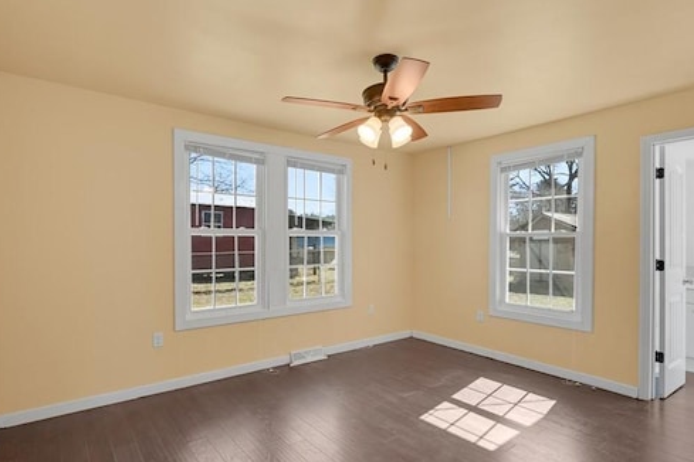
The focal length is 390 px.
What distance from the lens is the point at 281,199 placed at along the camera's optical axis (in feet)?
13.6

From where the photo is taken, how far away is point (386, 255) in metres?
5.20

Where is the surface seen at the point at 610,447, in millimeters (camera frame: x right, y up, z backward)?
(1705, -1411, -2600)

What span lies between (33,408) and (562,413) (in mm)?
4004

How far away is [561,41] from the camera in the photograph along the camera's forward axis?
245cm

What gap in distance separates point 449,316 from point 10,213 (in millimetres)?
4545

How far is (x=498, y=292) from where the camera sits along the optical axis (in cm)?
452

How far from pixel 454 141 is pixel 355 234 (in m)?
1.63

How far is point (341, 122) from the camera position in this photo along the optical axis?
388 cm

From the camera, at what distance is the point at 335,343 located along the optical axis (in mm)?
4599

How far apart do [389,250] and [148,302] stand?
10.0 ft

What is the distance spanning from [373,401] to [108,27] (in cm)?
320

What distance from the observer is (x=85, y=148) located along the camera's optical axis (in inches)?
117

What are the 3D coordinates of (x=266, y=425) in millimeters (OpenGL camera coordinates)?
(-595, -1423, -2749)

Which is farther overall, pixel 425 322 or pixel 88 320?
pixel 425 322

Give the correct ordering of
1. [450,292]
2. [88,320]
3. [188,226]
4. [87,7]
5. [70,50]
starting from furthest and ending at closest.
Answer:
[450,292] → [188,226] → [88,320] → [70,50] → [87,7]

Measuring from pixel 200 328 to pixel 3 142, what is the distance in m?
2.08

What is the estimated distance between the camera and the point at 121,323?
3.10 m

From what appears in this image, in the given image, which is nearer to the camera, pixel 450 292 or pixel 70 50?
pixel 70 50

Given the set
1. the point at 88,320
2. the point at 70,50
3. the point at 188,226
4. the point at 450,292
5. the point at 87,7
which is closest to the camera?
the point at 87,7

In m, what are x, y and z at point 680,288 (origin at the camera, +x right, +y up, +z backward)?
(3.06, -0.54, -3.79)

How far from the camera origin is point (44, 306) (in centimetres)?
274
